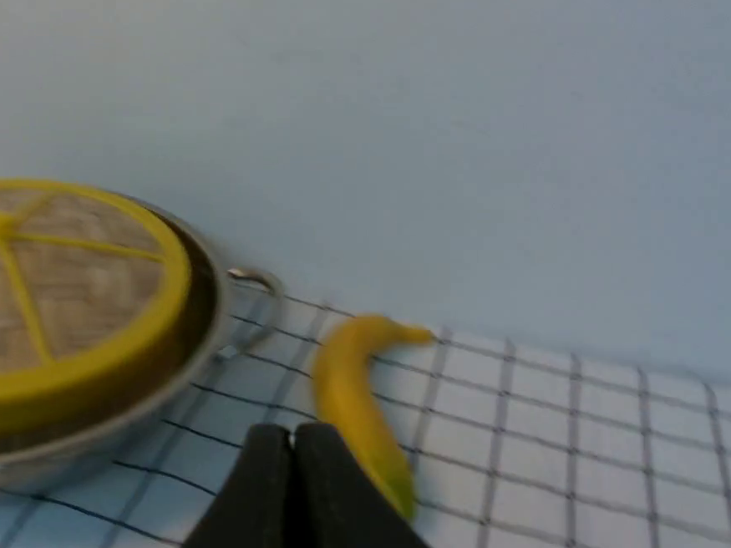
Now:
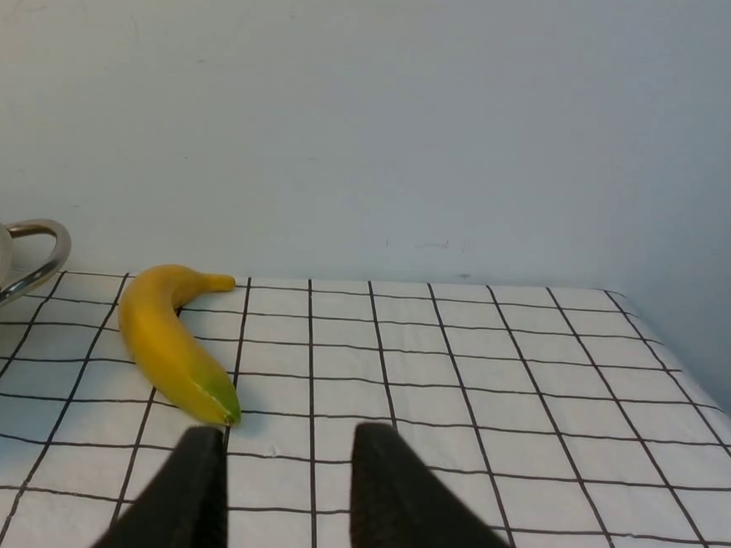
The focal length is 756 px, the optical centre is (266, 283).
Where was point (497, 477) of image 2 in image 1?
out of view
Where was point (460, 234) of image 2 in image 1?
[689, 328]
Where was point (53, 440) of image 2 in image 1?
hidden
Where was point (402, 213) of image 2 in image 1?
[626, 295]
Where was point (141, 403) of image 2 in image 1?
hidden
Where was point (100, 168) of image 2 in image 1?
[314, 199]
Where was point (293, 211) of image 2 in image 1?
[504, 272]
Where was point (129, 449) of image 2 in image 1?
hidden
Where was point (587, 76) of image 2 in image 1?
out of view
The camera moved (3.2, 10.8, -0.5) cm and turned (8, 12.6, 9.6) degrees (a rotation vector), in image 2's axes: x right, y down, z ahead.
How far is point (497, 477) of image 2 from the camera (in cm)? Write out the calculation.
Match in image 1: out of view, so can't triangulate
Depth ≈ 40.3 cm
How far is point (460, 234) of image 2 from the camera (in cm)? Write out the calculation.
Match in image 1: (689, 328)
Lens distortion: small
Without the rotation = (689, 328) rotated by (-8, -12.6, -9.6) degrees = (505, 373)
Disparity in y = 373 - 234 = 139 px
Pixels from centre = 373 - 283 = 90 px
Depth = (focal length * move down - pixels from centre * move ahead) / disparity = (756 * 10.8 - 90 * (-0.5)) / 139 = (8164.8 - (-45)) / 139 = 8209.8 / 139 = 59.1 cm
